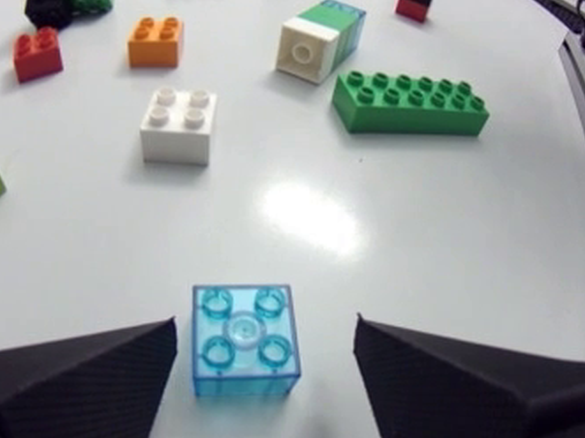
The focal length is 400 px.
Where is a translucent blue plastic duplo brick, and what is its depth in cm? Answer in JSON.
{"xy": [243, 341], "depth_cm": 11.4}
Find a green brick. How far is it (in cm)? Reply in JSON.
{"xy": [384, 105], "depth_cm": 19.8}
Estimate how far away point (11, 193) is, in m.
0.16
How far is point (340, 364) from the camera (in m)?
0.13
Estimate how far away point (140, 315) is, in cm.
13.5
